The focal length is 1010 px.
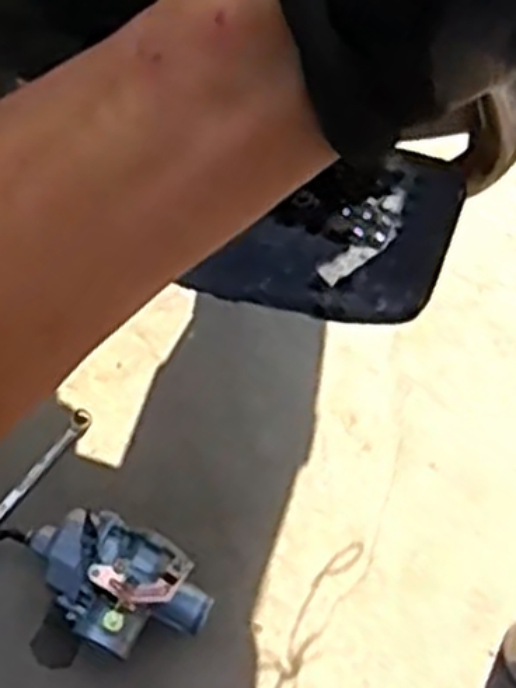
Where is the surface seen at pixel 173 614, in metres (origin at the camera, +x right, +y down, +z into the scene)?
(-0.057, 0.182, 0.677)

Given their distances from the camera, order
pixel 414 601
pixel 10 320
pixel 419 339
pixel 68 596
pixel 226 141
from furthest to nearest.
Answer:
1. pixel 419 339
2. pixel 414 601
3. pixel 68 596
4. pixel 10 320
5. pixel 226 141

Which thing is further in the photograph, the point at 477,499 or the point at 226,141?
the point at 477,499

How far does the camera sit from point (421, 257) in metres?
0.450

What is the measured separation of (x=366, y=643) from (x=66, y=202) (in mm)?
557

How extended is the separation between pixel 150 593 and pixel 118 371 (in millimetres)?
205

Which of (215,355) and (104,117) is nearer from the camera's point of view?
(104,117)

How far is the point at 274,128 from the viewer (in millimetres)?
237

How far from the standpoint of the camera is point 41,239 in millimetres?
245

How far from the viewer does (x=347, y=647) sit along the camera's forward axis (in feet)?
2.369

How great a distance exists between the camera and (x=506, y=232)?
888 mm

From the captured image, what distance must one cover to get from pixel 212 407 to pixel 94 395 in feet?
0.306

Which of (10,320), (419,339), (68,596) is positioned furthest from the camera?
(419,339)

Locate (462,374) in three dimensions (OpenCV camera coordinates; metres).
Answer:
(0.165, 0.025, 0.827)

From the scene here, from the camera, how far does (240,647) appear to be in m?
0.716

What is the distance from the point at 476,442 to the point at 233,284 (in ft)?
1.340

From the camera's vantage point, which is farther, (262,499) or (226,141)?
(262,499)

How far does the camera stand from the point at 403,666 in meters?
0.721

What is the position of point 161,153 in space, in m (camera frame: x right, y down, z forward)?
(-0.023, -0.045, 0.237)

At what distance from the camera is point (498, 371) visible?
32.75 inches

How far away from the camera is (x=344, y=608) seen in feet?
2.411

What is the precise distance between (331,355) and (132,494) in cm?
19.4

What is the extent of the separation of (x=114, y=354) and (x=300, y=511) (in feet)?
0.636
